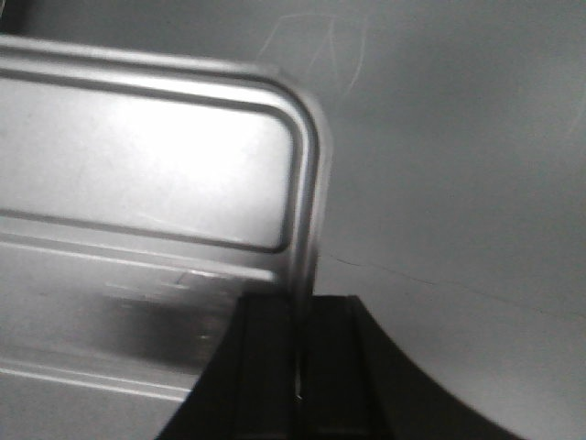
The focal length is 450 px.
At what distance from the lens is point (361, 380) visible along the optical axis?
0.08 m

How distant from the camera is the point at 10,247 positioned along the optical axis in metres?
0.12

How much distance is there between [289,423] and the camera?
70mm

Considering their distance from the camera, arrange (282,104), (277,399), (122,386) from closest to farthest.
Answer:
(277,399) → (282,104) → (122,386)

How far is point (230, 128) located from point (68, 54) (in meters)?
0.04

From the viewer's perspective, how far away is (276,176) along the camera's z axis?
116mm

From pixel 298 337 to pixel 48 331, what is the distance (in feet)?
0.24

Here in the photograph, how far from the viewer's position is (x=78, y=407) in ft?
0.49

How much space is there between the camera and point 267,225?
0.12 m

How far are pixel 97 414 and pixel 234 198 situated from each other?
3.64 inches

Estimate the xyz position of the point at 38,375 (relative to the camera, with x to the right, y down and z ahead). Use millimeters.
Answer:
(-81, 54, 145)

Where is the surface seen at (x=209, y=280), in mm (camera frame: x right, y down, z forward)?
(-22, 20, 119)

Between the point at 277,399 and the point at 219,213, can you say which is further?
the point at 219,213

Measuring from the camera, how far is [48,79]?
0.12 meters

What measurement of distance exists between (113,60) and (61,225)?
0.151 feet

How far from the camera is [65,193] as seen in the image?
4.75 inches
